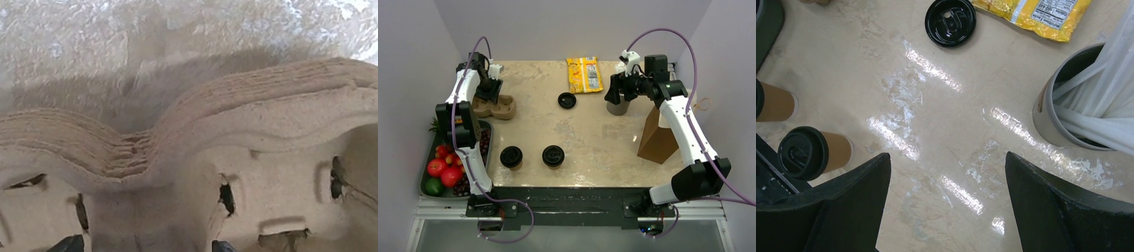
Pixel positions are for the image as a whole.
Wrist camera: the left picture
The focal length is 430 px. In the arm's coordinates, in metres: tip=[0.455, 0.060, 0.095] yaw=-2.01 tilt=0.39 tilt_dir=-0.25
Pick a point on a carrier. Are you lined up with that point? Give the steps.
Carrier: at (337, 126)
Where the gripper would land: (146, 242)
Error right in the picture ≈ 0.057 m
Error up in the picture ≈ 0.044 m
Picture right, in the arm's axes = (cos(yaw), sin(yaw)) = (cos(-2.01), sin(-2.01)) = (-0.425, -0.905)
Picture up, in the arm's axes = (-sin(yaw), cos(yaw)) = (0.905, -0.425)
Move = error right × picture right + error up × picture up = 0.057 × (-0.425, -0.905) + 0.044 × (0.905, -0.425) = (0.016, -0.070) m
Goal = tip + move = (0.455, 0.060) + (0.016, -0.070) = (0.471, -0.010) m
Length of the move = √(0.016² + (-0.070)²) = 0.072 m
Lined up (within 0.02 m)? 0.072 ≥ 0.02, so no
